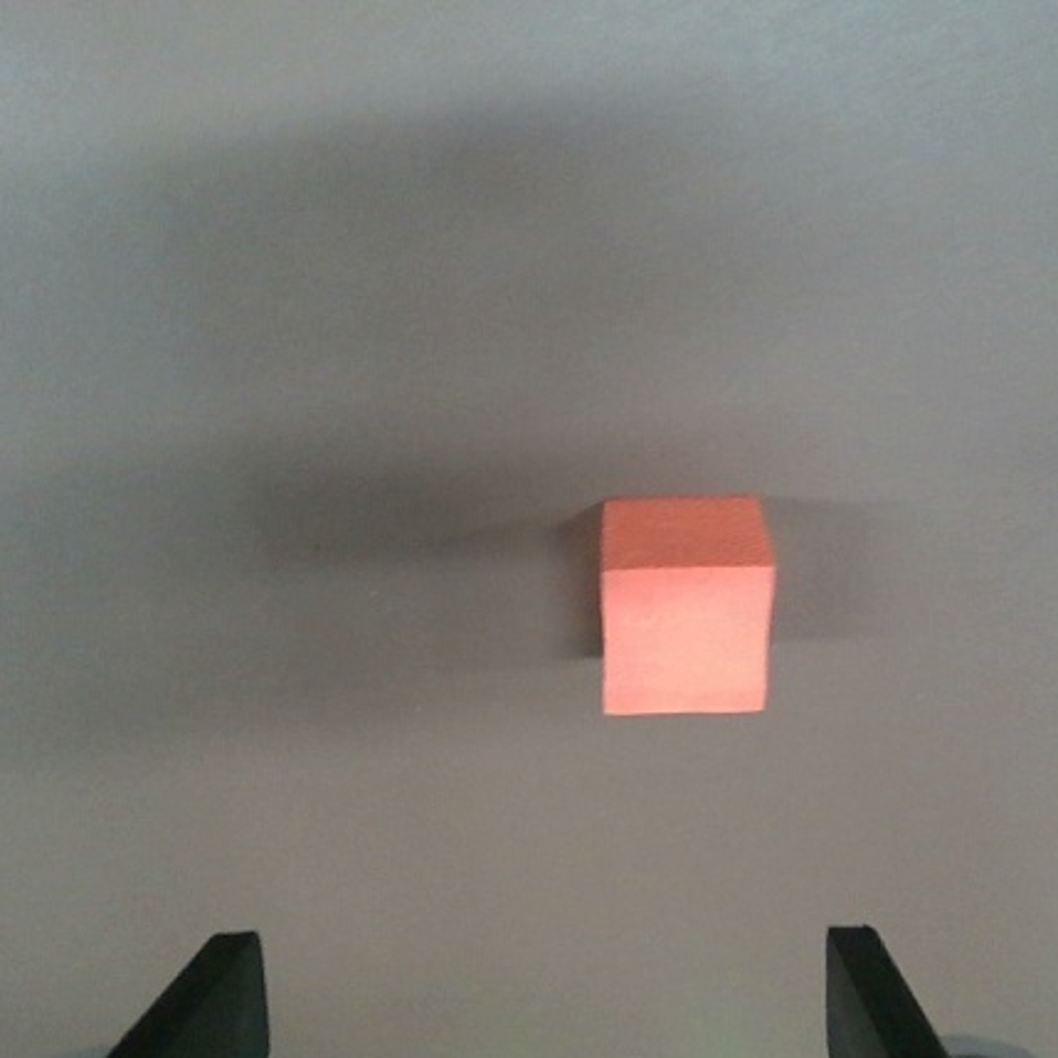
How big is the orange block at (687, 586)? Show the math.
Physical size ≈ 8.1 cm
Edges: (686, 500), (690, 712)
Size in pixels = √((690 − 686)² + (712 − 500)²) = 212 px
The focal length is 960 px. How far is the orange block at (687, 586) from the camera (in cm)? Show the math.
Depth = focal length × physical size ÷ size in pixels = 960 × 8.1 ÷ 212 = 36.7 cm
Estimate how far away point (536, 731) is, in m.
0.433
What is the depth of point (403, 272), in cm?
33.5
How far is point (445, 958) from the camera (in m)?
0.507
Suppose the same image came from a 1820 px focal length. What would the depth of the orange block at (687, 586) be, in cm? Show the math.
Depth = focal length × physical size ÷ size in pixels = 1820 × 8.1 ÷ 212 = 69.5 cm
